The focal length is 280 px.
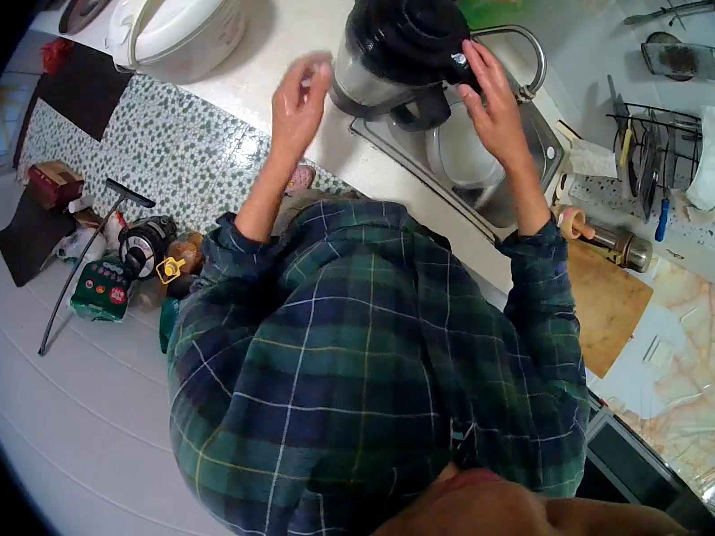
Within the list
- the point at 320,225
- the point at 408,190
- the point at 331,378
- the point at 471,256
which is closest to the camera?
the point at 331,378

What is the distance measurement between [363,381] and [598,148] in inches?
27.90

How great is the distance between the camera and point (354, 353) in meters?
0.21

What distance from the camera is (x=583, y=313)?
56.1 centimetres

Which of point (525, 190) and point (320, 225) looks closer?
point (525, 190)

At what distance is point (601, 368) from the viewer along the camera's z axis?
49.1cm

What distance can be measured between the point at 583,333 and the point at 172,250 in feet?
5.04

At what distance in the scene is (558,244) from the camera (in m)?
0.29

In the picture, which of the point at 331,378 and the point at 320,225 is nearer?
the point at 331,378

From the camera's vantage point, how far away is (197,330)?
21.7 centimetres

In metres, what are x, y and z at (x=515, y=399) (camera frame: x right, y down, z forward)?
(0.141, 0.123, 0.201)

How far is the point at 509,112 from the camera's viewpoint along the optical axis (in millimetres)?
234

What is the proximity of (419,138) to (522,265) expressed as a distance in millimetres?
535

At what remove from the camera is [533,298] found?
1.101ft

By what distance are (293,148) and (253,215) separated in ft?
0.30

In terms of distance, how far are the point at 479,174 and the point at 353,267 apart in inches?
27.15

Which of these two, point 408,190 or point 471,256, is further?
point 471,256

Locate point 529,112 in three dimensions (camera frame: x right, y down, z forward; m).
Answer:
(0.473, -0.440, 0.569)

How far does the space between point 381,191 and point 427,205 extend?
11.9cm

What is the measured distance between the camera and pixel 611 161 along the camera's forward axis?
15.63 inches

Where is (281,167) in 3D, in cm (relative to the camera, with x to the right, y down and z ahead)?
(-8.6, -11.0, 28.3)

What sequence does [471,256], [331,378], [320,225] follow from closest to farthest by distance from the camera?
[331,378], [320,225], [471,256]

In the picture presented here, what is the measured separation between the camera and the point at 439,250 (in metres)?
0.35
